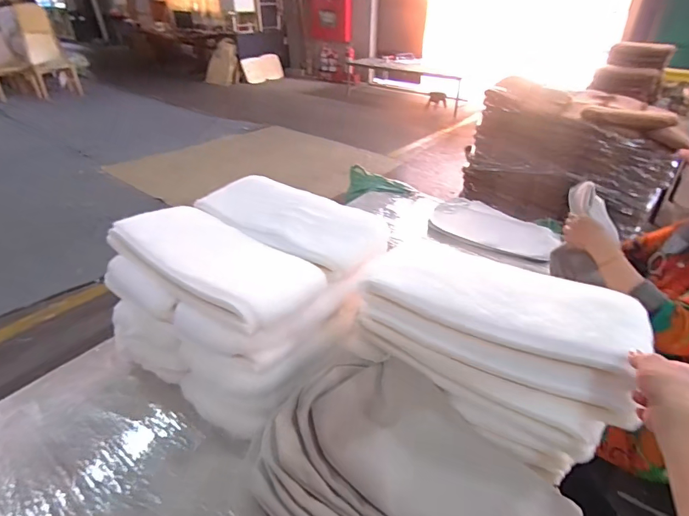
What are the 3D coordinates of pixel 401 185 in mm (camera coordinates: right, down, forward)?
(262, -330, 1901)

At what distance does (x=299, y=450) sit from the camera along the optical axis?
2.227 feet

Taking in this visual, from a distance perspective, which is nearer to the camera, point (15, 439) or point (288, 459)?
point (288, 459)

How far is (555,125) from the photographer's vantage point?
7.682 feet

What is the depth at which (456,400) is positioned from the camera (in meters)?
0.76

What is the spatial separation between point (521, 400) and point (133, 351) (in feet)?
2.56

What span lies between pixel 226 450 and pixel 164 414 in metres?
0.16

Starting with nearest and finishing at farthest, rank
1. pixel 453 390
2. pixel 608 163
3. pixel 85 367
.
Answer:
1. pixel 453 390
2. pixel 85 367
3. pixel 608 163

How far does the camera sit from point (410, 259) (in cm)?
83.5

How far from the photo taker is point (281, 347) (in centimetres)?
77.6

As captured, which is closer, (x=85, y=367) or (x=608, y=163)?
(x=85, y=367)

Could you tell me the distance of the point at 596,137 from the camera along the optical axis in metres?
2.22

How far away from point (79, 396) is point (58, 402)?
3.8 centimetres

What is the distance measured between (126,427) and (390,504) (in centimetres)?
56.0

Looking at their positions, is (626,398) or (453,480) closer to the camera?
(626,398)

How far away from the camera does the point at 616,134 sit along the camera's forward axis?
215.9 centimetres

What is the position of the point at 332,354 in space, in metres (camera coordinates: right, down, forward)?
(-0.024, 0.208, 0.904)

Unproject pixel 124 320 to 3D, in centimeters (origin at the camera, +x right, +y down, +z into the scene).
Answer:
(-47.2, 13.4, 92.8)

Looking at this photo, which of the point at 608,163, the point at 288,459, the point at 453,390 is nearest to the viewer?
the point at 288,459

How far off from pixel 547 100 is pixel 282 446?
2379 mm

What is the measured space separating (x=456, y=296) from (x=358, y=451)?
1.015 ft

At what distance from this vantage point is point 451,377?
0.74 metres

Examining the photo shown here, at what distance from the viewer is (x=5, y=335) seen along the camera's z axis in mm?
2236
